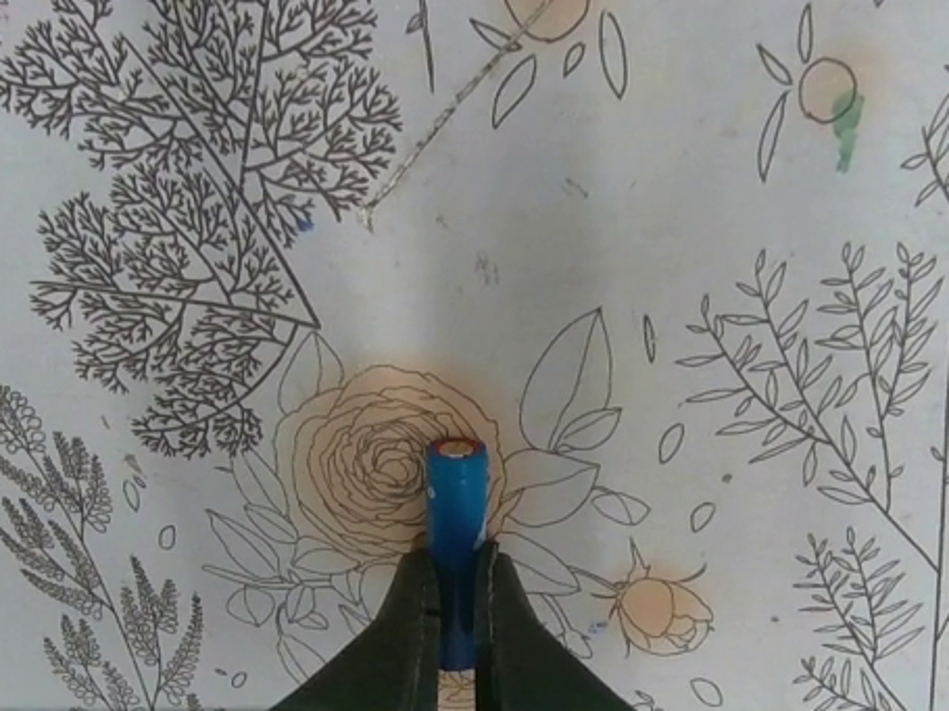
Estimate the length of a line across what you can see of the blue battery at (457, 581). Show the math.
True size ≈ 4.2 cm
Opposite edges: (457, 438), (457, 670)
Size in the image = 670 − 438 = 232 px
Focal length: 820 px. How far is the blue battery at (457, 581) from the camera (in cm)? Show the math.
Distance from the camera = focal length × true size ÷ size in the image = 820 × 4.2 ÷ 232 = 14.8 cm
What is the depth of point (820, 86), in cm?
11.4
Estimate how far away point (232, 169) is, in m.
0.124
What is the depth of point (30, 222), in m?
0.130
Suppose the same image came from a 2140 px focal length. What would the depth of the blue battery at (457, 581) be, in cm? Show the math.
Distance from the camera = focal length × true size ÷ size in the image = 2140 × 4.2 ÷ 232 = 38.7 cm
